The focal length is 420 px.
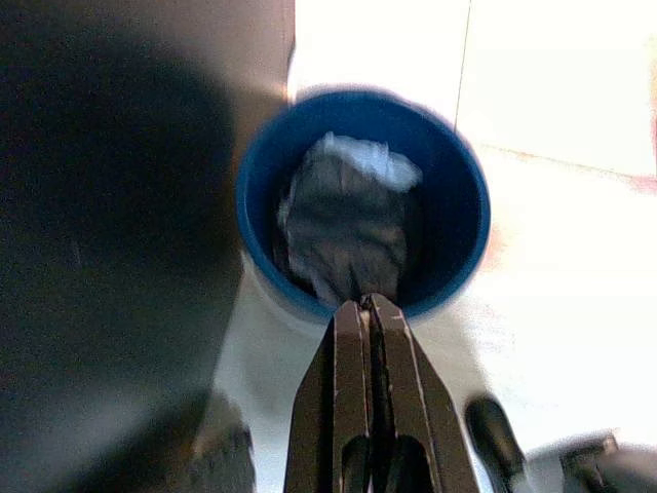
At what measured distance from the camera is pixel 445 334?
0.708m

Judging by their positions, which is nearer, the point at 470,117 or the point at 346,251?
the point at 346,251

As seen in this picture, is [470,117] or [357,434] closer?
[357,434]

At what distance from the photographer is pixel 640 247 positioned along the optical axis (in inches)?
31.35

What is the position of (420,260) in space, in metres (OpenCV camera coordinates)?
(0.130, 0.024, 0.618)

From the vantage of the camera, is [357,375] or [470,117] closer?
[357,375]

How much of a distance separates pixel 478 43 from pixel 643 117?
407 mm

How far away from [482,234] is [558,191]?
44.6 centimetres

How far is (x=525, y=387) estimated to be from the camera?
0.684 meters

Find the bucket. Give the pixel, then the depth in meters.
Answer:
[467, 220], 0.532 meters

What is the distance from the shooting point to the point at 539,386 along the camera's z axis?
2.249ft

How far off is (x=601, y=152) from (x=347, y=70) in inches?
22.54

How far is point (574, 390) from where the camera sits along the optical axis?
687 millimetres

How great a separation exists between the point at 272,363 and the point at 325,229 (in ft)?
0.817

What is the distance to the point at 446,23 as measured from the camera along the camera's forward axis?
3.237ft

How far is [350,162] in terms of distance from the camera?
583 mm

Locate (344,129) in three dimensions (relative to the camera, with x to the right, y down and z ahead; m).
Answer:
(0.017, -0.163, 0.599)

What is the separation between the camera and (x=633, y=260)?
783 mm
